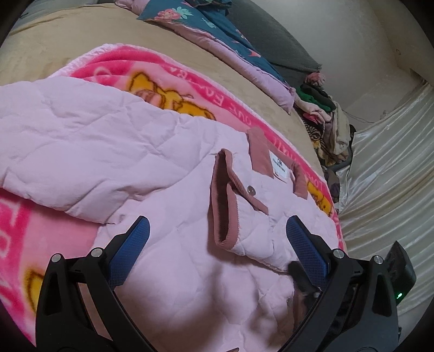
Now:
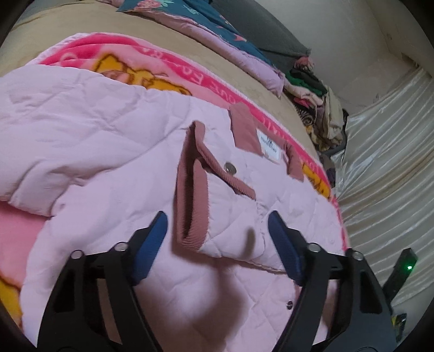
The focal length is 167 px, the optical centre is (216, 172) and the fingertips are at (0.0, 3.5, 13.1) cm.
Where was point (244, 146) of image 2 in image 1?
[260, 169]
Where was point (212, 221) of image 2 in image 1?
[240, 229]
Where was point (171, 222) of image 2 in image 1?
[207, 230]
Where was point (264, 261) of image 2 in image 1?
[272, 262]
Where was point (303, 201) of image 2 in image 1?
[306, 216]
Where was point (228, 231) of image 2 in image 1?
[250, 237]
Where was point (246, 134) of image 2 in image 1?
[261, 157]
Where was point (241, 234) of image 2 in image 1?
[258, 240]
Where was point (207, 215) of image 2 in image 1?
[237, 226]
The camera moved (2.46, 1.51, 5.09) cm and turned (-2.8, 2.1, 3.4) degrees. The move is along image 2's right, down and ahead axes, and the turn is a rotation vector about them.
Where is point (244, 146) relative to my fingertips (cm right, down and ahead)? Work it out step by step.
Match in image 1: (260, 169)
Lens distortion: small
Without the rotation = (260, 169) rotated by (2.8, -2.1, -3.4) degrees = (253, 158)
Disparity in y = 158 − 146 = 12 px
Pixels from centre = 158 − 172 = -14 px
Depth = (focal length × move down − pixels from centre × move ahead) ÷ disparity = (167 × 1.51 − (-14) × 5.09) ÷ 12 = (252.17 − (-71.26)) ÷ 12 = 323.43 ÷ 12 = 27.0 cm
Right of the camera = (x − centre x) × depth ÷ focal length = (244 − 216) × 27.0 ÷ 167 = 4.5 cm
Down from the camera = (y − centre y) × depth ÷ focal length = (146 − 172) × 27.0 ÷ 167 = -4.2 cm
Offset = (right, down, depth) − fingertips = (4.5, -4.2, 27.0) − (0.0, 3.5, 13.1) = (4.5, -7.7, 13.9) cm
Would closing now pinch that exact spot? no
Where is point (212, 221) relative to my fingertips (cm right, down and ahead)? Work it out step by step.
Match in image 1: (240, 229)
Lens distortion: too large to triangulate
Estimated depth ≈ 11.2 cm
Right of the camera = (x − centre x) × depth ÷ focal length = (212 − 216) × 11.2 ÷ 167 = -0.3 cm
Down from the camera = (y − centre y) × depth ÷ focal length = (221 − 172) × 11.2 ÷ 167 = 3.3 cm
Offset = (right, down, depth) − fingertips = (-0.3, 3.3, 11.2) − (0.0, 3.5, 13.1) = (-0.3, -0.2, -1.9) cm
Would closing now pinch that exact spot? yes
